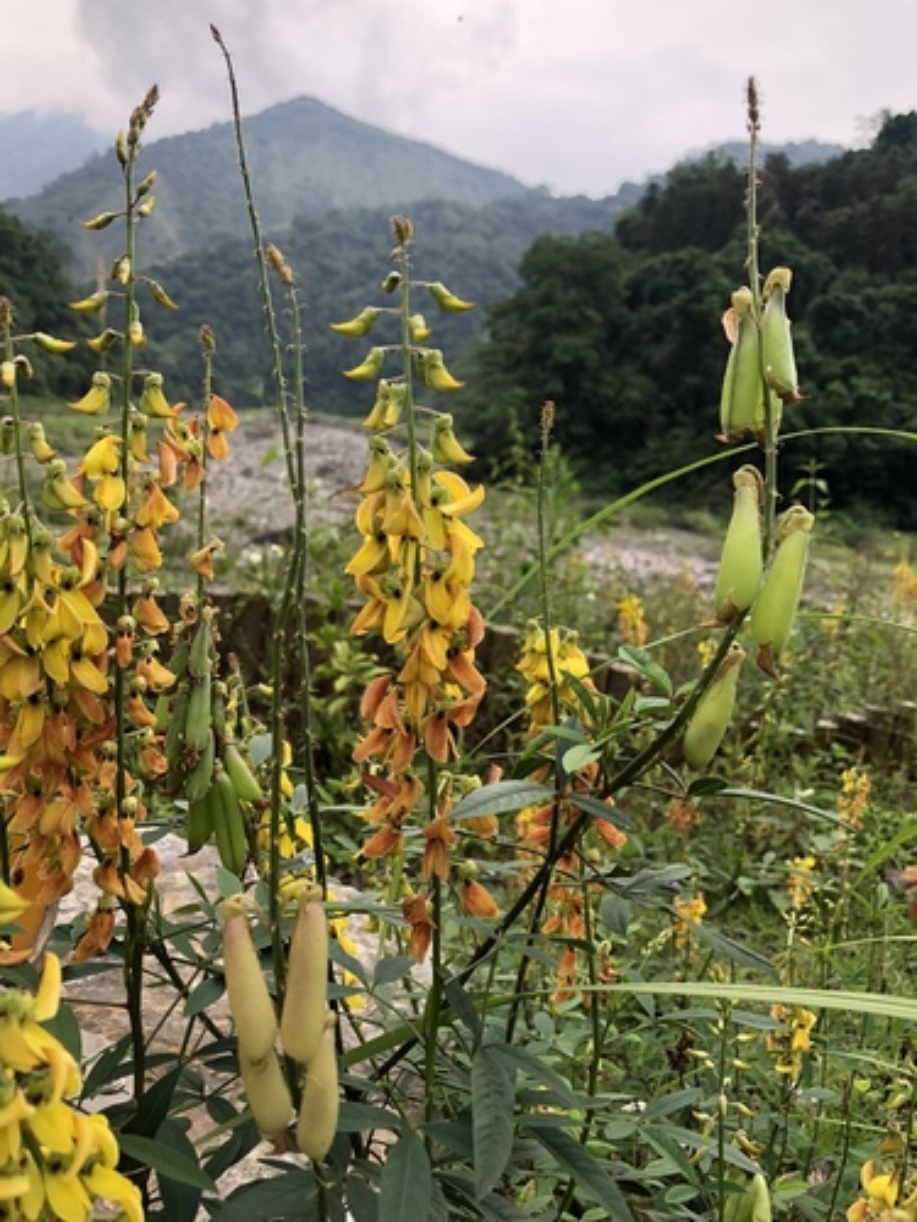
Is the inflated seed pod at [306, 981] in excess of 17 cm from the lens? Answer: yep
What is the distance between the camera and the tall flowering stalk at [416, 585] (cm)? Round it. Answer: 53
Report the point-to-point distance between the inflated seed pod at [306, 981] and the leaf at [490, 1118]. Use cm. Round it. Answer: 12
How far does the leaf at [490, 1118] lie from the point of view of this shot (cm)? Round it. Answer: 49
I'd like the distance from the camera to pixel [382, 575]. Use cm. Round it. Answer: 54
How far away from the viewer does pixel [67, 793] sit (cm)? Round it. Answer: 55
